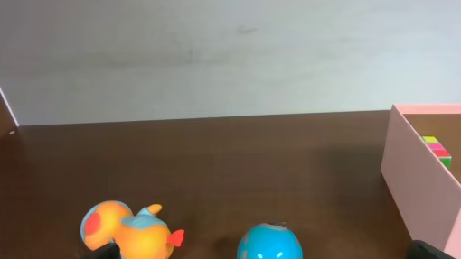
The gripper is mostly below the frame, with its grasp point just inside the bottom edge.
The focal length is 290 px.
Query: How far are the pincers' tips from the orange toy? Reply in plain English.
Result: From the end effector fingertips to the orange toy it is 8.5 in.
Query: The ball is how far from the camera? Reply in plain English.
Result: The z-distance from the camera to the ball is 9.6 in.
